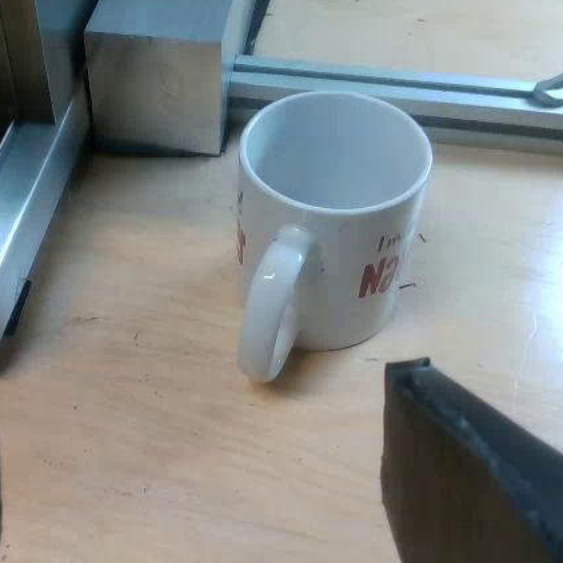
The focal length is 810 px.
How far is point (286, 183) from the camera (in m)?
0.40
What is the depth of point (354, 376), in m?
0.38
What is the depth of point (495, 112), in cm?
46.6
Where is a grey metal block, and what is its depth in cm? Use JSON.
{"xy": [167, 26], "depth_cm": 44.5}
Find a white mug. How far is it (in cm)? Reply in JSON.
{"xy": [336, 163], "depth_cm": 39.7}
